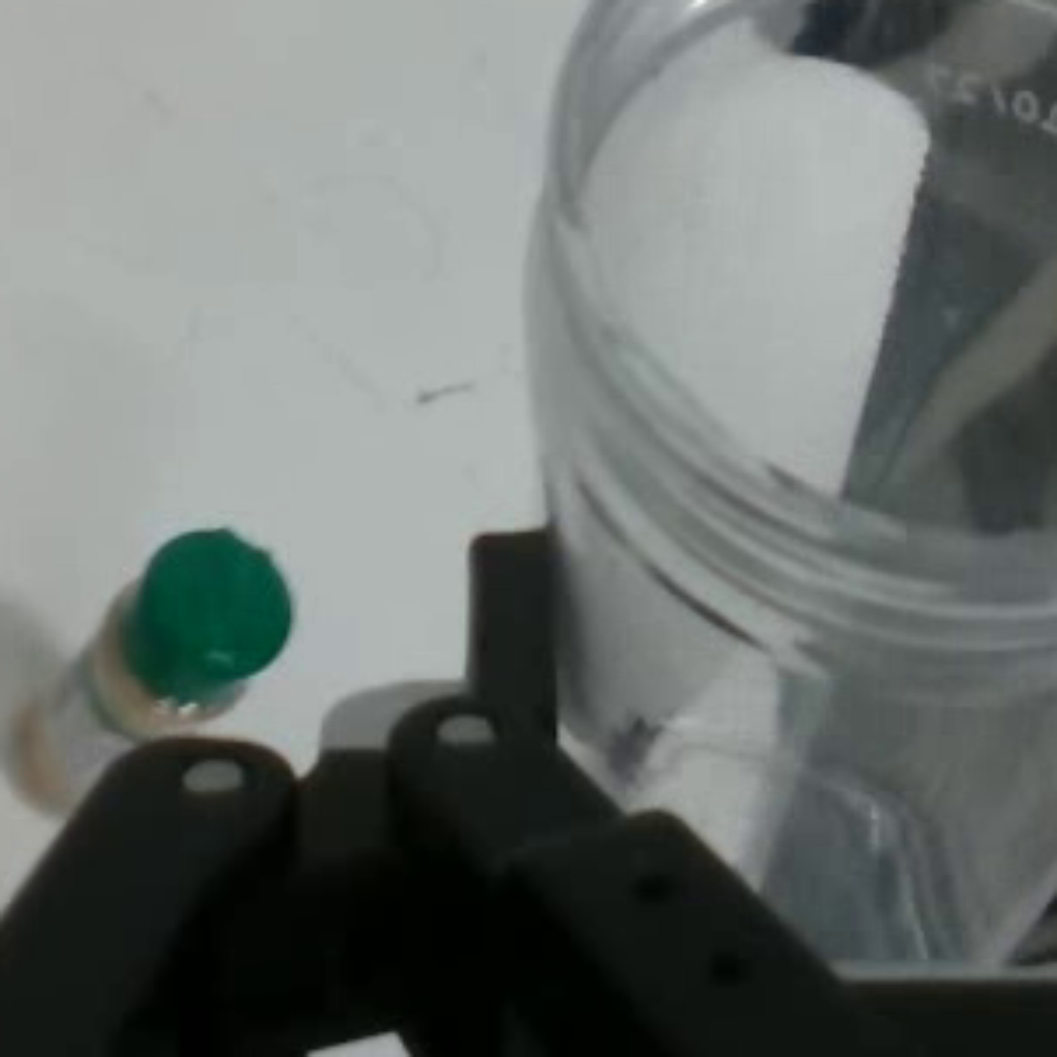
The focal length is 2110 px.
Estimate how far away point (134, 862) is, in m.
0.130
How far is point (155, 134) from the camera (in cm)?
66.1
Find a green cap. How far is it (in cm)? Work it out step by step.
Location: (208, 624)
Edges: (143, 677), (267, 553)
Apparent size = sqrt((267 - 143)**2 + (677 - 553)**2) = 175 px
True size ~ 3.9 cm
Depth = focal length * true size / apparent size = 2110 * 3.9 / 175 = 47.0 cm
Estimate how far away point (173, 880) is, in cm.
12.8
